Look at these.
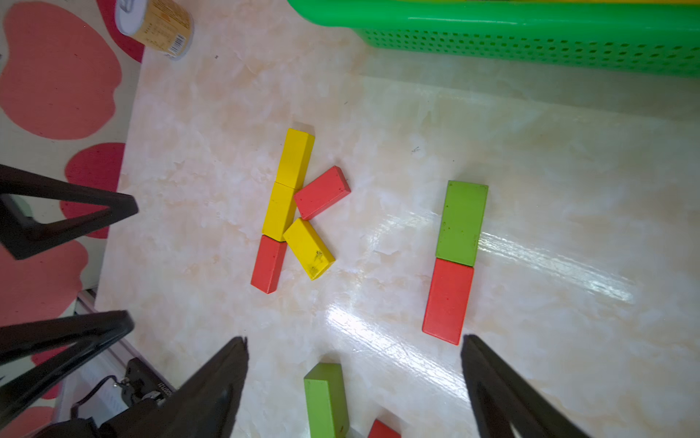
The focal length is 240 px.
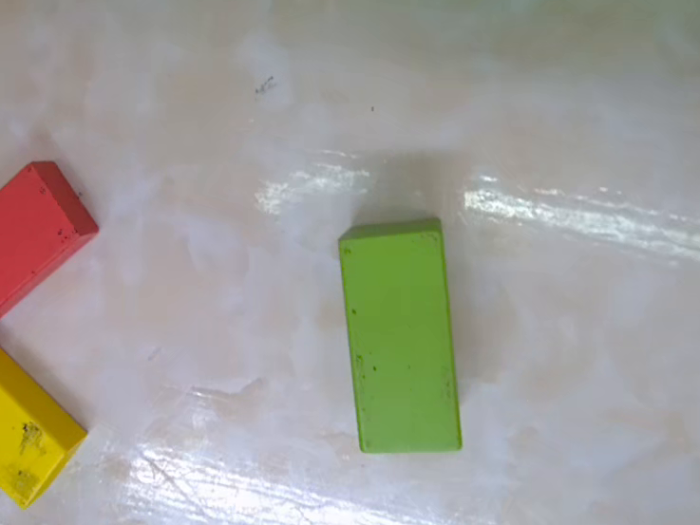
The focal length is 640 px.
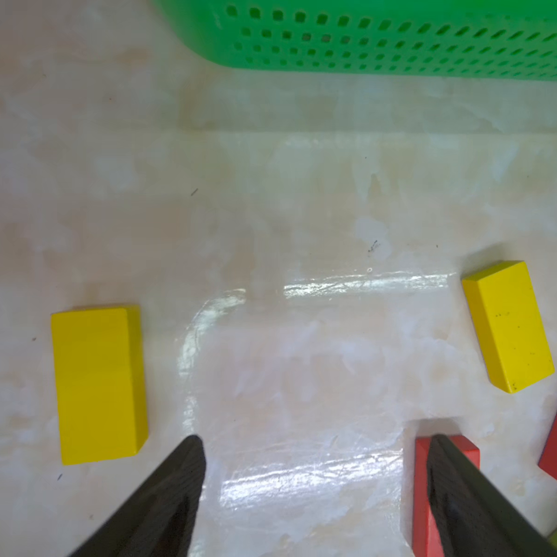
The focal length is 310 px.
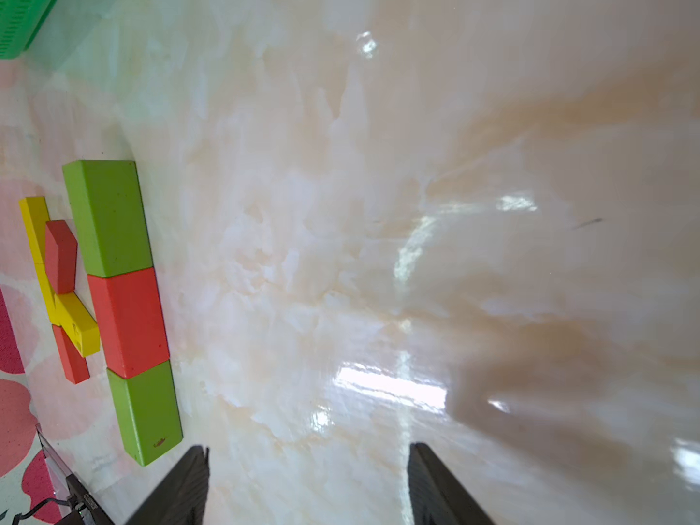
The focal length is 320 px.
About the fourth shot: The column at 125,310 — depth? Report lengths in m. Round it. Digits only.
0.20
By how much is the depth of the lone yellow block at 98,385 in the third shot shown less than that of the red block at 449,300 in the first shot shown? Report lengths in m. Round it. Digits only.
0.07
